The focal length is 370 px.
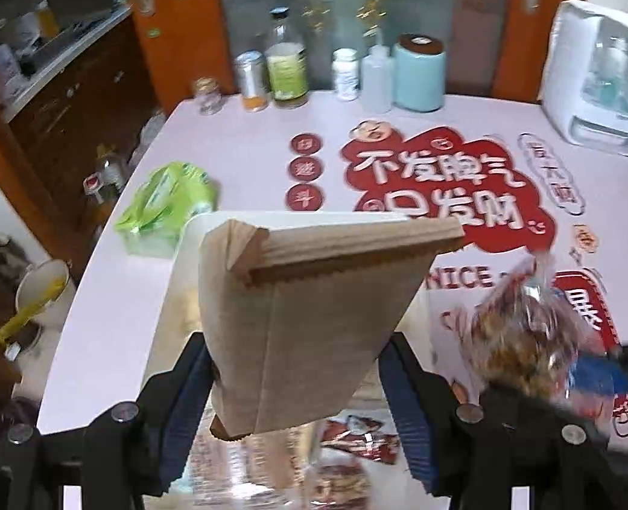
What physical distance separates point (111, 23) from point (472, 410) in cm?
211.0

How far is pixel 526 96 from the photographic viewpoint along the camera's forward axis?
2.338 ft

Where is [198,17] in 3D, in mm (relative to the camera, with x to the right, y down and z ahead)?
(-223, -473, 601)

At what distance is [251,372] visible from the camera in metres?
0.097

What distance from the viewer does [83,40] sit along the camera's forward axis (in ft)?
4.128

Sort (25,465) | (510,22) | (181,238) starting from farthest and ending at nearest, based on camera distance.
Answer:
(510,22) → (181,238) → (25,465)

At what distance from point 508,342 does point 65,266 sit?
1.496 m

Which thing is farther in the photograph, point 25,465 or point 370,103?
point 370,103

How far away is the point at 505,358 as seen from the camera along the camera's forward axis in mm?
131

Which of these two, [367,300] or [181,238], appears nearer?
[367,300]

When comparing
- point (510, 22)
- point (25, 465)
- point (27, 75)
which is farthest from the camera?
point (27, 75)

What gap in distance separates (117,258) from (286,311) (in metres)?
0.472

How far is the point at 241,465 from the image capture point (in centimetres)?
25.2

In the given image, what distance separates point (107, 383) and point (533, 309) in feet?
1.357

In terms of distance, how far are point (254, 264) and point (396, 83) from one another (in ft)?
2.229

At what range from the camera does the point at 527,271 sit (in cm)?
13.2

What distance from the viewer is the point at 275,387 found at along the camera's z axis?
0.107 m

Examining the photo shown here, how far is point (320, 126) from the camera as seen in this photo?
25.28 inches

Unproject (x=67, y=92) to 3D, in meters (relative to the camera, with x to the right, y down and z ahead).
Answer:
(-1.021, -0.683, 1.191)

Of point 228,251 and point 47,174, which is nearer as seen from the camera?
point 228,251

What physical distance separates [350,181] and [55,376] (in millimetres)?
491

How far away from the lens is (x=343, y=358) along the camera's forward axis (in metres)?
0.107

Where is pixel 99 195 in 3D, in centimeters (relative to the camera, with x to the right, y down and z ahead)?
(-92.0, -25.5, 139.0)
